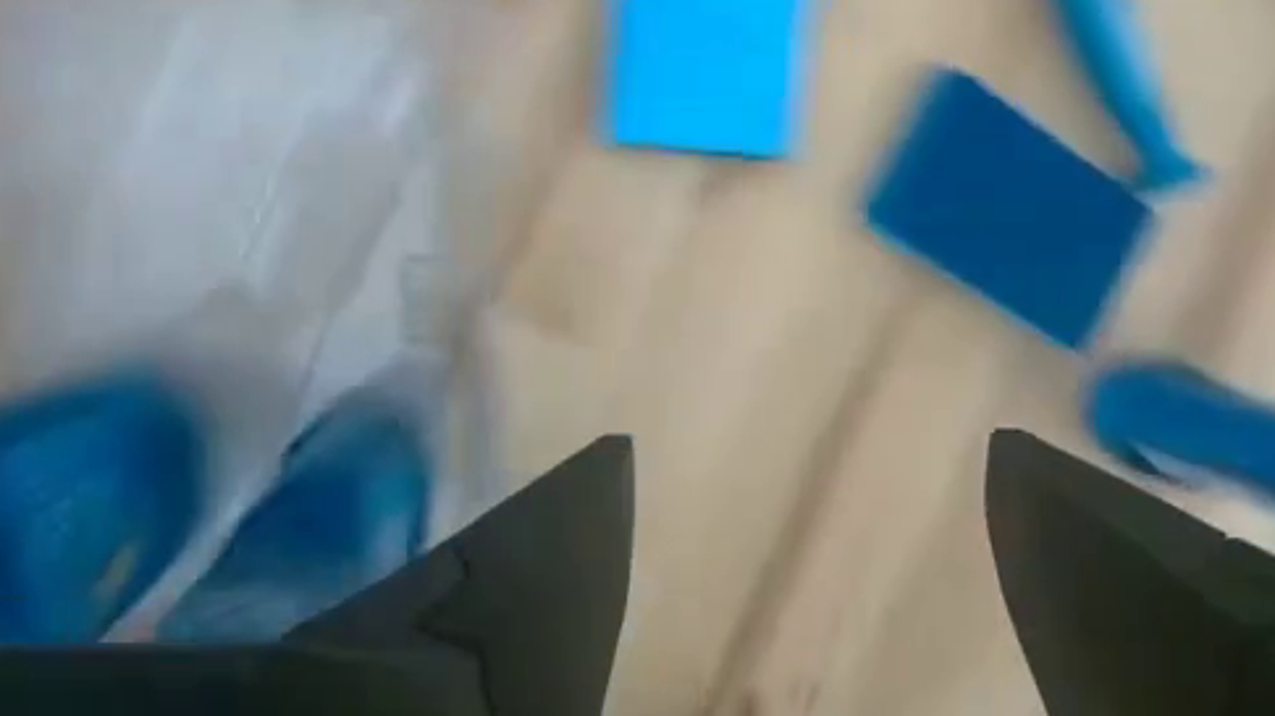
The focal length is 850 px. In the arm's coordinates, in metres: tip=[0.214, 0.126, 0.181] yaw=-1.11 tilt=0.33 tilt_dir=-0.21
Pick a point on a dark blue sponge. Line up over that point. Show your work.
Dark blue sponge: pixel (995, 203)
Spot straight below the gripper: (650, 317)
Offset right in the picture ≈ 0.126 m
Offset up in the picture ≈ 0.041 m
Picture right, in the arm's axes = (cos(yaw), sin(yaw)) = (cos(-1.11), sin(-1.11)) = (0.445, -0.896)
Picture up, in the arm's axes = (-sin(yaw), cos(yaw)) = (0.896, 0.445)
Move = offset right · picture right + offset up · picture up = 0.126 · (0.445, -0.896) + 0.041 · (0.896, 0.445) = (0.093, -0.095) m
Target = tip + move = (0.214, 0.126) + (0.093, -0.095) = (0.307, 0.031) m
Length of the move = √(0.093² + (-0.095)²) = 0.133 m
Lined up before the move (within 0.02 m)? 0.133 ≥ 0.02, so no
